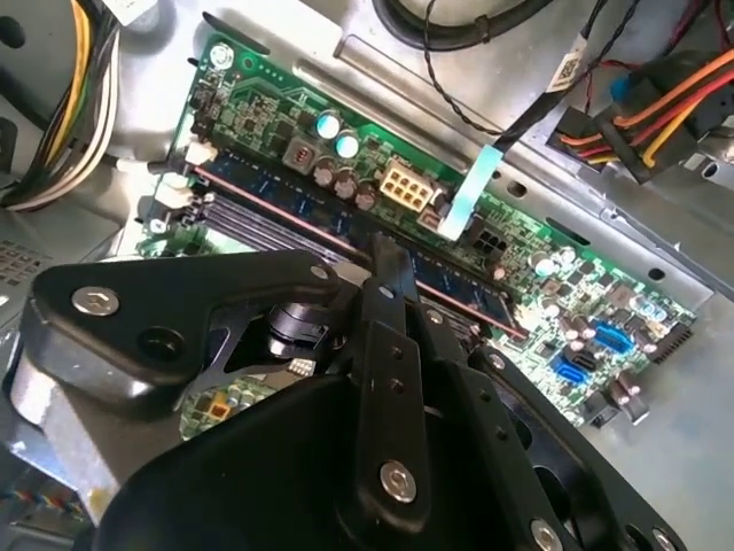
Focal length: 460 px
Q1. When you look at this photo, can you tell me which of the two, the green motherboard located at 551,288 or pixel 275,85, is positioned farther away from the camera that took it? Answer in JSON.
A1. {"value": "green motherboard located at 551,288"}

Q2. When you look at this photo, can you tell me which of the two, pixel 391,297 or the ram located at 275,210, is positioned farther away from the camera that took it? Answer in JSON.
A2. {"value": "ram located at 275,210"}

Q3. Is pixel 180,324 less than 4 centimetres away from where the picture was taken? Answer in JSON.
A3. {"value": false}

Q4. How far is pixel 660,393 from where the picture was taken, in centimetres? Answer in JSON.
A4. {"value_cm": 21.8}

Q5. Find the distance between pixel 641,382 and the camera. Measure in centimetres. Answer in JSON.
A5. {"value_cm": 22.8}

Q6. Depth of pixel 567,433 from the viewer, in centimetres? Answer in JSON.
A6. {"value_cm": 9.8}

